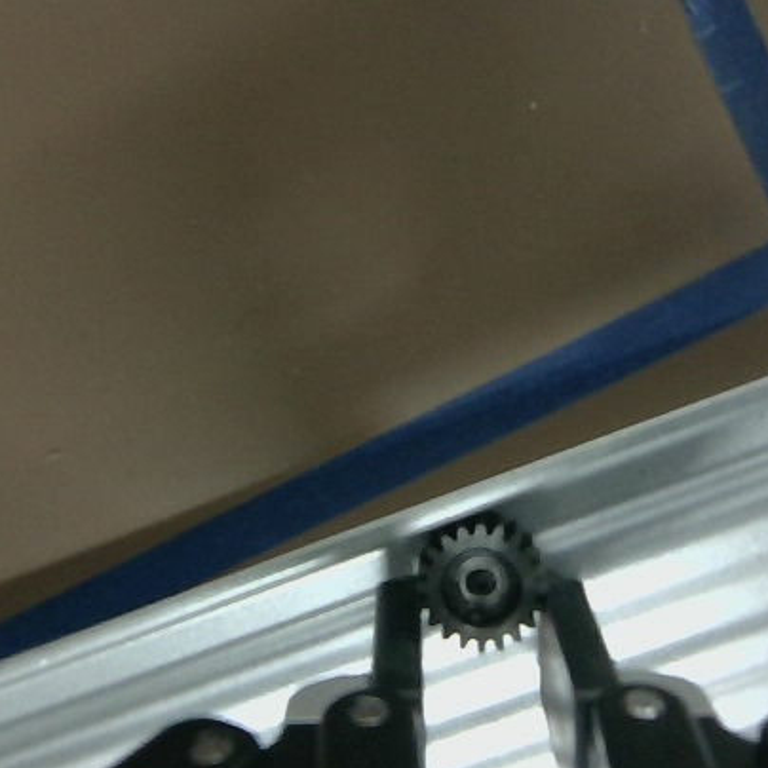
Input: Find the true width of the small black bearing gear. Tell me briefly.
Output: It measures about 0.8 in.
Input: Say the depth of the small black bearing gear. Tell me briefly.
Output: Close to 5.8 in.
